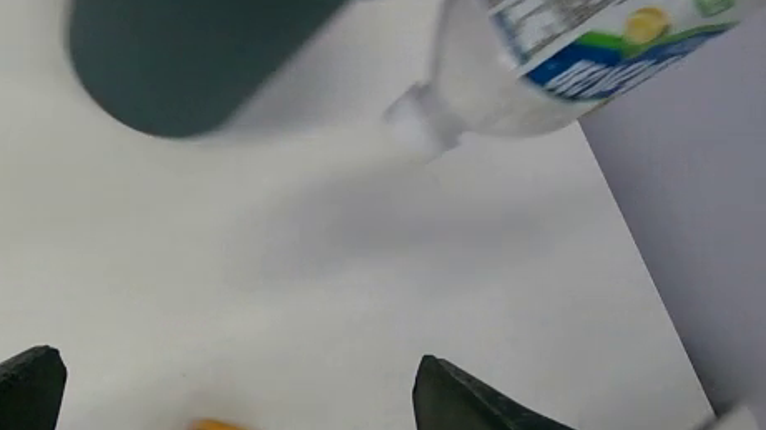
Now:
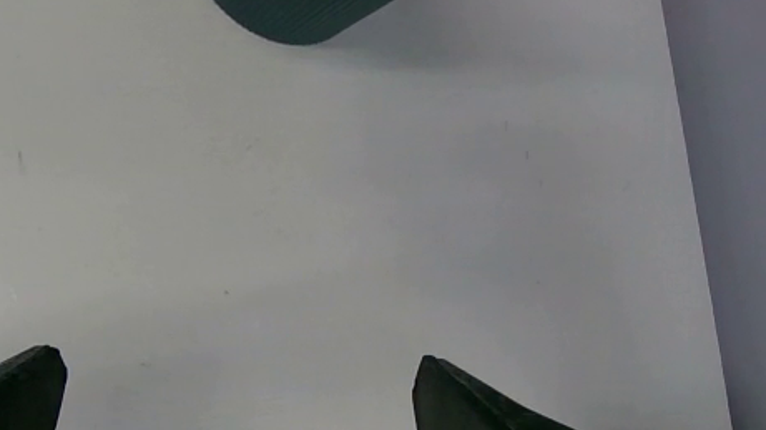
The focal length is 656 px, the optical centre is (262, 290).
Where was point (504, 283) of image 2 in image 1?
[443, 300]
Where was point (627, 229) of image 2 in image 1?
[548, 222]
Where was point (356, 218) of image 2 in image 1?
[288, 277]
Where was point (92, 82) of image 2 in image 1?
[18, 218]
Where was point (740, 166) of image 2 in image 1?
[637, 140]
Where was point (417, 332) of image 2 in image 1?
[371, 367]
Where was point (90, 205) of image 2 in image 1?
[39, 327]
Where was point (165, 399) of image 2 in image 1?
out of view
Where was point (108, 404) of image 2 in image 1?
out of view
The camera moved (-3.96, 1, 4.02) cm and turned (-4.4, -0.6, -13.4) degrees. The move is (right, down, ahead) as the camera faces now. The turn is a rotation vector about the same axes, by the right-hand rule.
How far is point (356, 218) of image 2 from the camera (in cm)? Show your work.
Same point in image 1: (288, 277)
Lens distortion: small
Corrected for the turn = (288, 277) rotated by (4.4, 0.6, 13.4) degrees = (303, 234)
Parallax in x = 303 - 356 = -53 px
Pixels from centre = 303 - 262 = 41 px
Depth = (focal length · move right - pixels from centre · move ahead) / parallax = (656 · (-3.96) - 41 · 4.02) / (-53) = (-2597.76 - 164.82) / (-53) = -2762.58 / (-53) = 52.1 cm
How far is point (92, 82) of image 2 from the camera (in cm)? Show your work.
Same point in image 1: (18, 218)
Lens distortion: small
Corrected for the turn = (18, 218) rotated by (4.4, 0.6, 13.4) degrees = (52, 113)
Parallax in x = 52 - 92 = -40 px
Pixels from centre = 52 - 262 = -210 px
Depth = (focal length · move right - pixels from centre · move ahead) / parallax = (656 · (-3.96) - (-210) · 4.02) / (-40) = (-2597.76 - (-844.2)) / (-40) = -1753.56 / (-40) = 43.8 cm
